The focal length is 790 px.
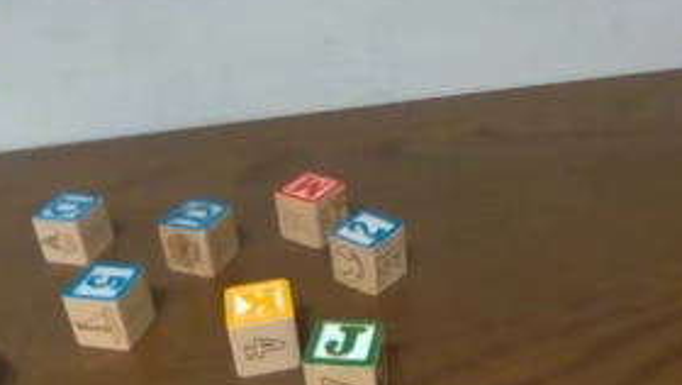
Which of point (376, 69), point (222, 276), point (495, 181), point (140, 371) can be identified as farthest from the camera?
point (376, 69)

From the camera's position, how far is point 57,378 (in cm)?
37.7

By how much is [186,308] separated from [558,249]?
0.201 meters

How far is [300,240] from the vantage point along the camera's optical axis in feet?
1.502

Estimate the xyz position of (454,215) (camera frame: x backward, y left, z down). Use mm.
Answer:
(-468, -68, 14)

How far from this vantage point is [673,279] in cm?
38.8

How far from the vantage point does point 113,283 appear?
0.387 m

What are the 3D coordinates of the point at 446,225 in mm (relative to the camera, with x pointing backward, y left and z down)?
(-457, -62, 19)

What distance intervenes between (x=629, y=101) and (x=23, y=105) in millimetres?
451

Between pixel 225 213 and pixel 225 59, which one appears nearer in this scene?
pixel 225 213

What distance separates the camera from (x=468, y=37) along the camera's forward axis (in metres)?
0.613

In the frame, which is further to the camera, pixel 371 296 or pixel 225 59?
pixel 225 59

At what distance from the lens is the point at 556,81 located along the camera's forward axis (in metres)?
0.636

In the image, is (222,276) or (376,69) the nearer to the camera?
(222,276)

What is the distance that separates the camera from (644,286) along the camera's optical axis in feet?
1.270

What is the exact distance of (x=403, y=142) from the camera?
56.4cm

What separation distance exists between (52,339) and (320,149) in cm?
23.2

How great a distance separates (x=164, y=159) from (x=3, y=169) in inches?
4.67

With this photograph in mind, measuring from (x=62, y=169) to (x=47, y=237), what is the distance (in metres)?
0.134

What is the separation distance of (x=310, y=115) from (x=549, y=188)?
0.699 ft

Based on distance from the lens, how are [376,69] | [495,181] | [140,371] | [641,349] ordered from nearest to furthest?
1. [641,349]
2. [140,371]
3. [495,181]
4. [376,69]

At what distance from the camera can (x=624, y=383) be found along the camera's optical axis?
0.329 meters

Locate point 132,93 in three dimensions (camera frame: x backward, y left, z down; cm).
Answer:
(-60.6, 15.4, -7.3)
